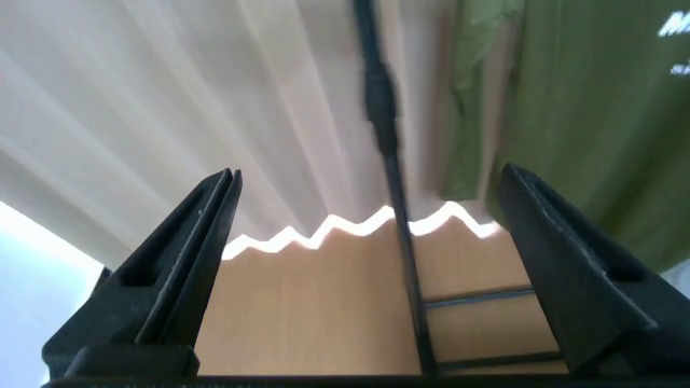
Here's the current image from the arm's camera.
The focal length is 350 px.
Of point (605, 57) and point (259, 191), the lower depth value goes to point (605, 57).
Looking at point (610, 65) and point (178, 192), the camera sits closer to point (610, 65).
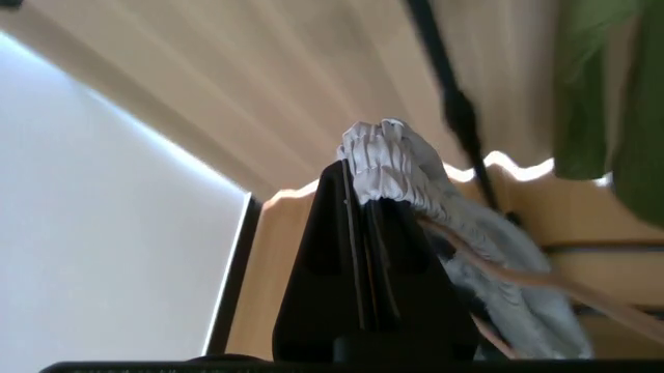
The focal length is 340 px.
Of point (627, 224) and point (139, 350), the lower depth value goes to point (627, 224).
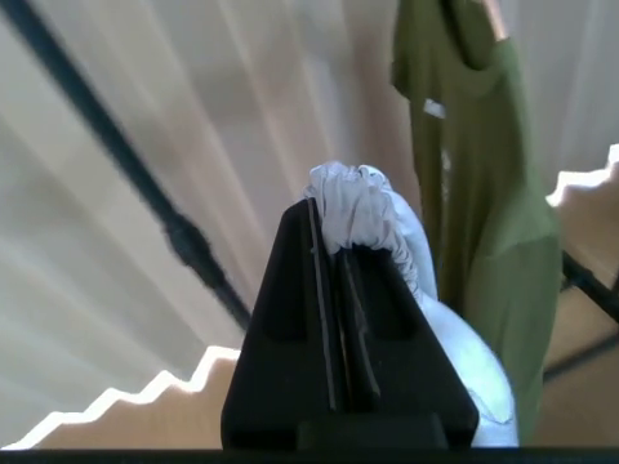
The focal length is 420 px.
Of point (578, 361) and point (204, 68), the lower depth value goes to point (204, 68).
